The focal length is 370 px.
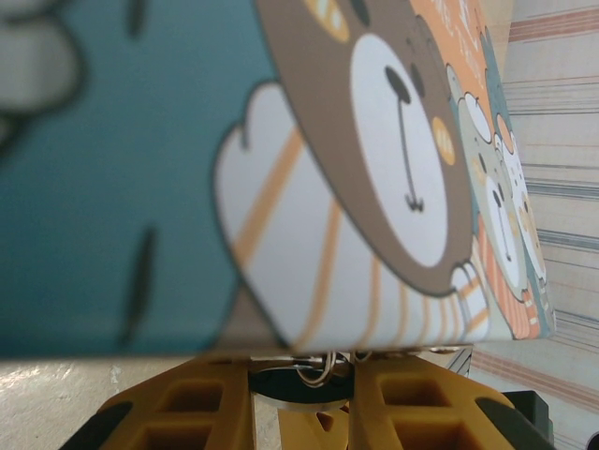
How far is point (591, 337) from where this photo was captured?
1.726 ft

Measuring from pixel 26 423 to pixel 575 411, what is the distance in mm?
706

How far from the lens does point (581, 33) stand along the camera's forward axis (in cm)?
49.4

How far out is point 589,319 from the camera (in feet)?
1.719

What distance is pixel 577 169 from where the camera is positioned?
20.12 inches

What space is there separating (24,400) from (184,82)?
0.125m

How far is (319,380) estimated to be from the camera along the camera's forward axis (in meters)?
0.071

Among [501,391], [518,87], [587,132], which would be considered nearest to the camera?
[587,132]

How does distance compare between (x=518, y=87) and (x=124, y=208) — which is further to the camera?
(x=518, y=87)

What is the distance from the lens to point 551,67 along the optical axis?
51.7 centimetres

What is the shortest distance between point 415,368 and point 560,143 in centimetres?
59.1

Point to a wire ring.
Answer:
(318, 374)

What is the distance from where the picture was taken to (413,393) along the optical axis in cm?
6.6

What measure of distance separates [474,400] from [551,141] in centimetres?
59.5

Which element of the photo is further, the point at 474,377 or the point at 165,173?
the point at 474,377

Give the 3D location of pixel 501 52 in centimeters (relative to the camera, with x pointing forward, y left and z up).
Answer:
(47.0, -26.5, 22.2)

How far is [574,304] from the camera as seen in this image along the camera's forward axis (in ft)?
1.748

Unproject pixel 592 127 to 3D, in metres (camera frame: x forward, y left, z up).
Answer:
(0.496, -0.405, 0.132)
